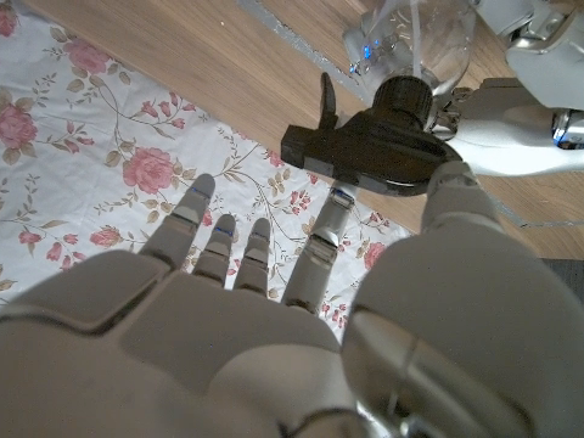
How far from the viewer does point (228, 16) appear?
1.052 feet

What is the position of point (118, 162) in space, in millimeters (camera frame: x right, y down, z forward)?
(-300, -90, 452)

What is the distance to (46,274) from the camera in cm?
40.0

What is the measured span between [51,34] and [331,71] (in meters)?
0.449

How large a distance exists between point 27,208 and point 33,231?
0.110 ft

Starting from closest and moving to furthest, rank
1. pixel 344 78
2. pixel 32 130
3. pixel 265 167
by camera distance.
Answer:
pixel 344 78
pixel 32 130
pixel 265 167

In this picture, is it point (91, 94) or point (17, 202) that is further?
point (91, 94)

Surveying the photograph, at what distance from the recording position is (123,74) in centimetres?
46.5

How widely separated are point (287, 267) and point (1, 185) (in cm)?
50.6

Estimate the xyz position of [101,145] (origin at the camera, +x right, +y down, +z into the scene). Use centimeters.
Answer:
(-32.2, -11.4, 44.2)

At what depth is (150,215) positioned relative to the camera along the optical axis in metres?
0.478

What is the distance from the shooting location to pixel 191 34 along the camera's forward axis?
1.181 feet

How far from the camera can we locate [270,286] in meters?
0.597

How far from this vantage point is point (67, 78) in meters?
0.427

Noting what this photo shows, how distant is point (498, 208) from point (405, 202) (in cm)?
16.7

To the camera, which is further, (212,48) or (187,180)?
(187,180)

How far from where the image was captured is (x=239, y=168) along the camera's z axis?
565mm
